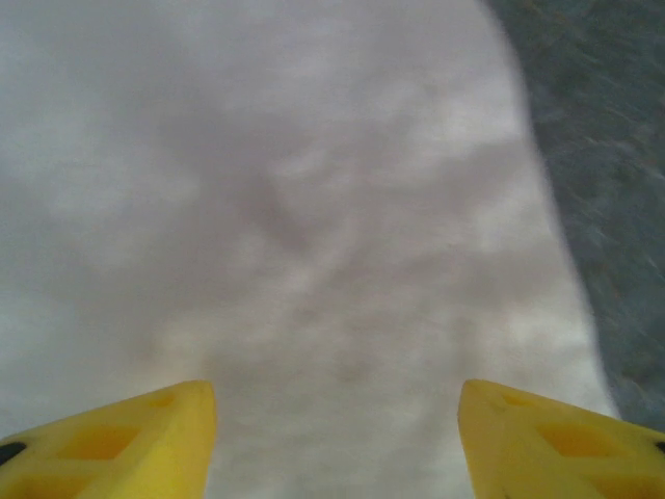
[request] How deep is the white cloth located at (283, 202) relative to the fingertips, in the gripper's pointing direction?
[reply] 1.0 inches
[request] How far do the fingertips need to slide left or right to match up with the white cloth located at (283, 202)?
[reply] left 0.5 inches
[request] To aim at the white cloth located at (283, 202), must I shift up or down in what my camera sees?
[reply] up
